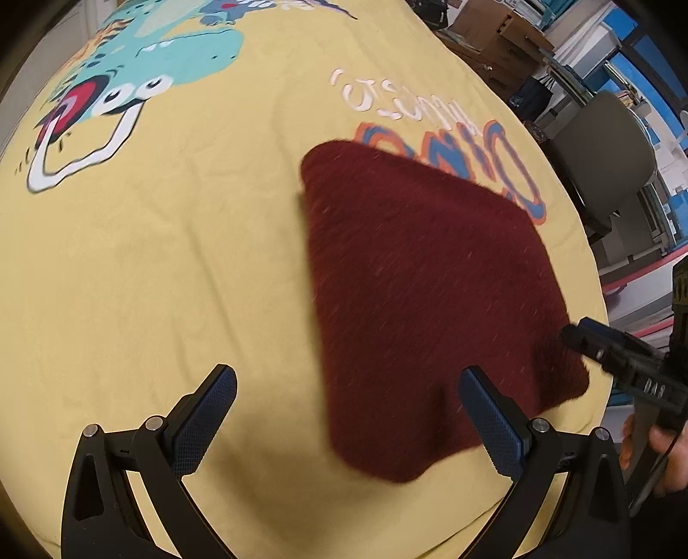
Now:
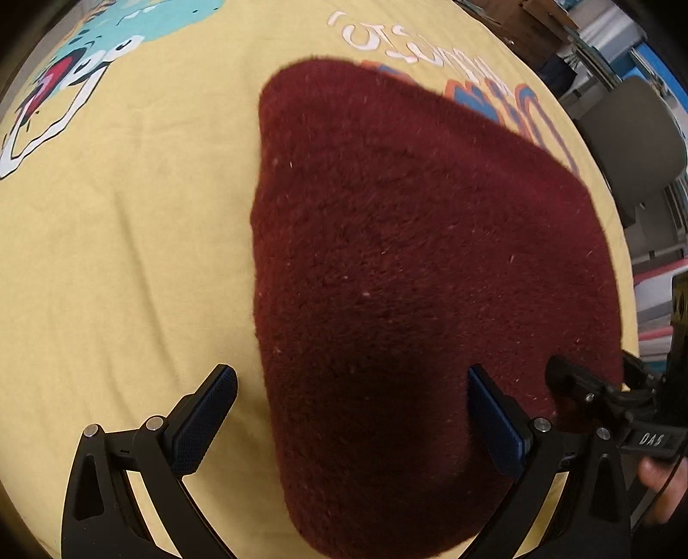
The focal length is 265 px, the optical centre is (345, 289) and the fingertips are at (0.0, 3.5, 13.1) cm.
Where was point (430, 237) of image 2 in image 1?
[419, 266]
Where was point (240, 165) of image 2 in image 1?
[283, 208]
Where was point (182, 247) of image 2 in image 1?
[246, 263]
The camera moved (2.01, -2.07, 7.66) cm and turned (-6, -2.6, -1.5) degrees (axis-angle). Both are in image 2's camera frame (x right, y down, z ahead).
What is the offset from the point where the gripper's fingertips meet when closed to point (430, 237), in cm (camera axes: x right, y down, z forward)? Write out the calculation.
In image 1: (419, 266)
Lens distortion: small
With the camera's turn undone = (419, 266) rotated by (6, 2.6, 1.5) degrees = (434, 239)
Parallax in x = 434 - 430 = 4 px, too small to triangulate
Depth by eye ≈ 12.5 cm
Right of the camera ≈ 4.2 cm
Down from the camera ≈ -2.6 cm
Offset = (right, down, depth) - fingertips = (4.2, -2.6, 12.5) - (0.0, 3.5, 13.1) = (4.2, -6.1, -0.6) cm
Would the fingertips close on that exact spot? no
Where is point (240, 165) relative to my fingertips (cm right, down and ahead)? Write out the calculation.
In image 1: (283, 208)
Lens distortion: too large to triangulate
Depth by eye ≈ 13.7 cm
Right of the camera ≈ -6.3 cm
Down from the camera ≈ -7.4 cm
Offset = (right, down, depth) - fingertips = (-6.3, -7.4, 13.7) - (0.0, 3.5, 13.1) = (-6.3, -10.9, 0.6) cm
Would the fingertips close on that exact spot? no
